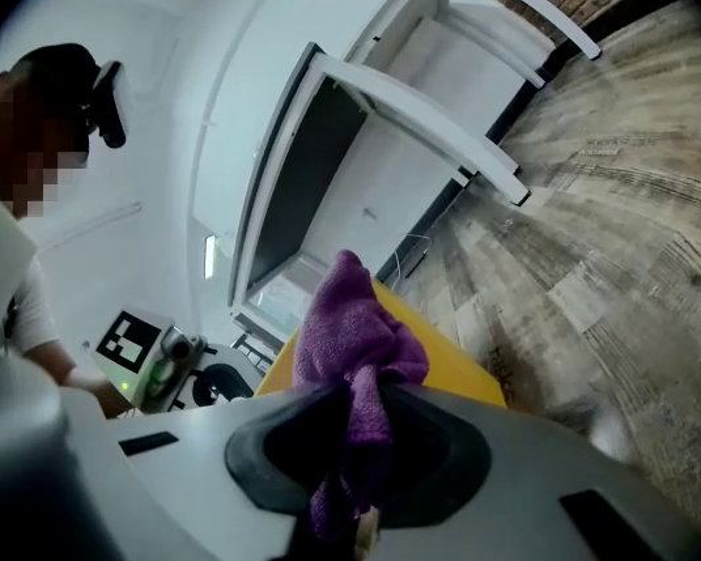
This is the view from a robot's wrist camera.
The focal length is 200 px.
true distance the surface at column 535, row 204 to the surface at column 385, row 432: 597 mm
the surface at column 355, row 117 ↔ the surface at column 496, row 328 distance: 1124 mm
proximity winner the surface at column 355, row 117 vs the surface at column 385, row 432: the surface at column 385, row 432
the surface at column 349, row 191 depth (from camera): 1270 mm
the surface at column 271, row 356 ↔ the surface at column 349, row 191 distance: 2386 mm
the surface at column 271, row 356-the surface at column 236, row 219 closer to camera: the surface at column 236, row 219
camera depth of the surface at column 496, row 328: 309 mm
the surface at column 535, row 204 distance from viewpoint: 367 mm
